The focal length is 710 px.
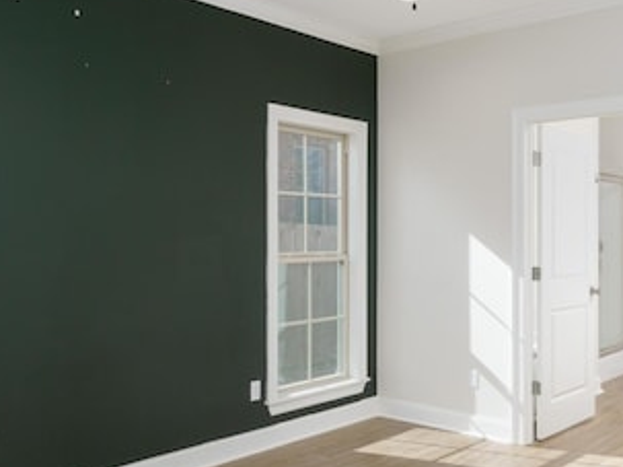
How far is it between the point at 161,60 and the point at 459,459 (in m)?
2.88

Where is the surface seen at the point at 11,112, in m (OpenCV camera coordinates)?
(-1.36, -0.56, 3.49)

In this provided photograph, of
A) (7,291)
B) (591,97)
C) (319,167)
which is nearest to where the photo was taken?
(7,291)

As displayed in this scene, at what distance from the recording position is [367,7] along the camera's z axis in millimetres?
4473

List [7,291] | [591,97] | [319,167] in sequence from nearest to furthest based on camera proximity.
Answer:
[7,291], [591,97], [319,167]

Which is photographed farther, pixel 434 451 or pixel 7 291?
pixel 434 451

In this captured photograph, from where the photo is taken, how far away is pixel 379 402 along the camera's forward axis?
5225 mm

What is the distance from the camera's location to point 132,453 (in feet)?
12.7

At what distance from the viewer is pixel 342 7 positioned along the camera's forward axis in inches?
177

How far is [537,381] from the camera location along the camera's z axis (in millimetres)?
4482

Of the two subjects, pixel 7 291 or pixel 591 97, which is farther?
pixel 591 97

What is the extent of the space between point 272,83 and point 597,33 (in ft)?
6.63

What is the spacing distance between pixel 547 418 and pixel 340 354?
1520 millimetres

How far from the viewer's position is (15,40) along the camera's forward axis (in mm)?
3512

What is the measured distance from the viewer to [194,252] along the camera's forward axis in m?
4.18

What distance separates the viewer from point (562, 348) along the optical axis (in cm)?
469

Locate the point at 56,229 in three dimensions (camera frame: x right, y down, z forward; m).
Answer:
(-1.21, -0.02, 3.62)

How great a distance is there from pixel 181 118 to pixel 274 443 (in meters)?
2.07

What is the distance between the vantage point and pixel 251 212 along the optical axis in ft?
14.7

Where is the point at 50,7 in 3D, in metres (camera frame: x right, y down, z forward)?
(-1.24, -1.09, 3.63)

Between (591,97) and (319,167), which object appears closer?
(591,97)

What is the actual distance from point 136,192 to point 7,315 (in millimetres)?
896

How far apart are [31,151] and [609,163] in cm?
535
